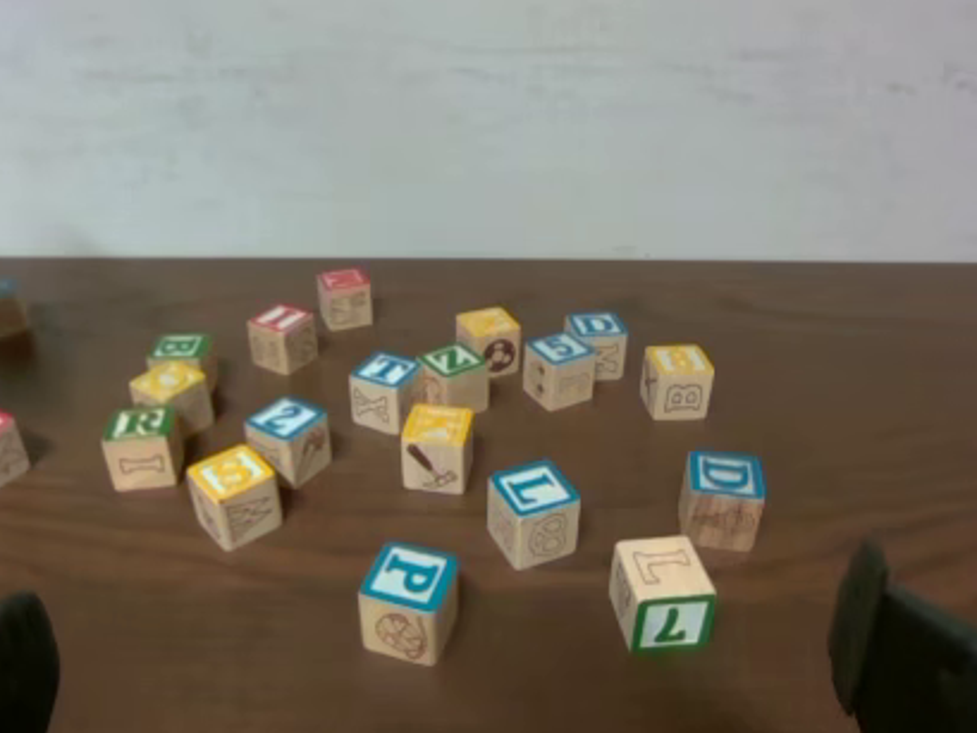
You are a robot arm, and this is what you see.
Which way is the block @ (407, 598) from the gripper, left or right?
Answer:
Left.
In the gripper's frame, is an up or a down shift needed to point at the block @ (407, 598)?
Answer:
Down.
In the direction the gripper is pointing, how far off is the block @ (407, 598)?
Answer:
Approx. 15 cm.
